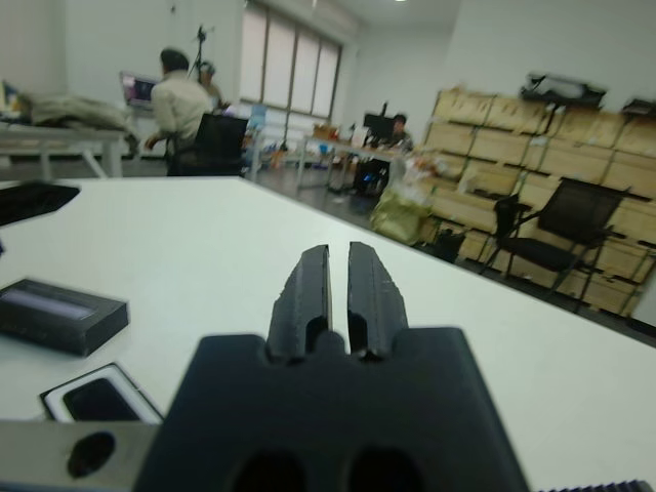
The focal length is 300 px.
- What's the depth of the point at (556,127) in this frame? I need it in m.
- That's 2.34 m.
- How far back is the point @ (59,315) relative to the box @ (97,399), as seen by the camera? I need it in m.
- Looks like 0.06 m.
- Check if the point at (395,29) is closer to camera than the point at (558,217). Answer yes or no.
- No.
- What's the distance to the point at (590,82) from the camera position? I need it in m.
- Roughly 2.35 m from the viewpoint.
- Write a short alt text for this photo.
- A robot gripper points across a white table in a workshop-like office with people working in the background.
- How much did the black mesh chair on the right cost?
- Can't tell from the photo
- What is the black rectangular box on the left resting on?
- The white table
